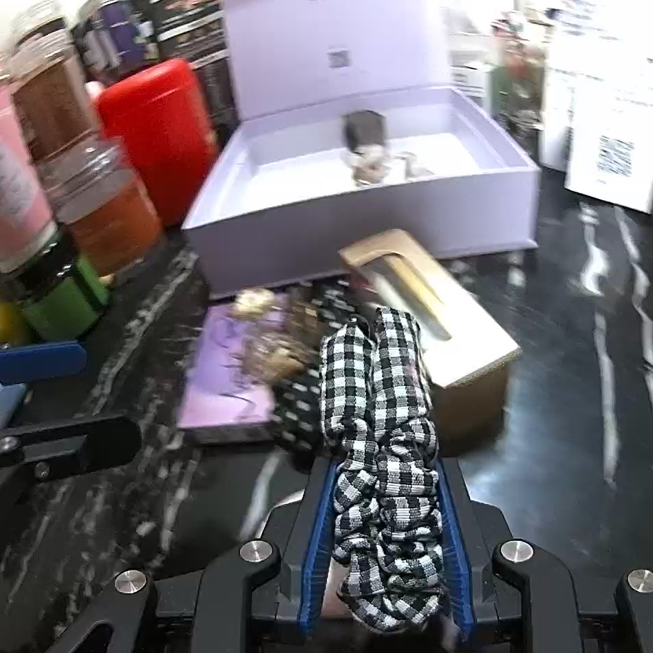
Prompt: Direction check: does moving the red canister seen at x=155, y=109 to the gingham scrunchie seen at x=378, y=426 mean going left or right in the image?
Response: right

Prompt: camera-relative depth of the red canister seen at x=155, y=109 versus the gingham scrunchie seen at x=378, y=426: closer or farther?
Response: farther

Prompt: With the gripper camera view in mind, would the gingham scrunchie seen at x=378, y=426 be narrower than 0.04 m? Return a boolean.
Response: true

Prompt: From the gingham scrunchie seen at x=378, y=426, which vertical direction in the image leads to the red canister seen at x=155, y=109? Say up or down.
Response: up

